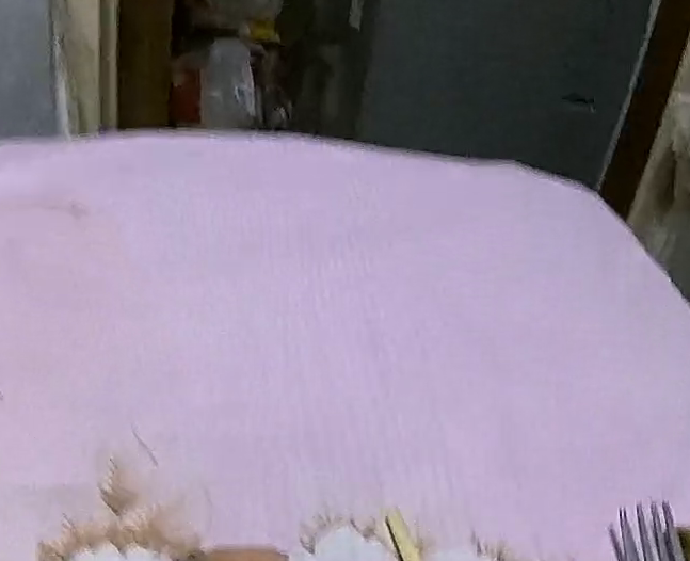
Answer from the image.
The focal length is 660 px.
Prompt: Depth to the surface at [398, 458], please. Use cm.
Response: About 19 cm.

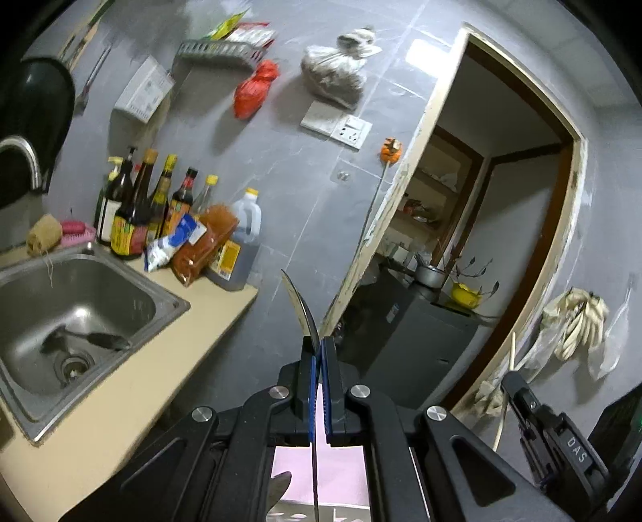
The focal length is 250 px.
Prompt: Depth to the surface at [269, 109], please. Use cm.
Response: About 55 cm.

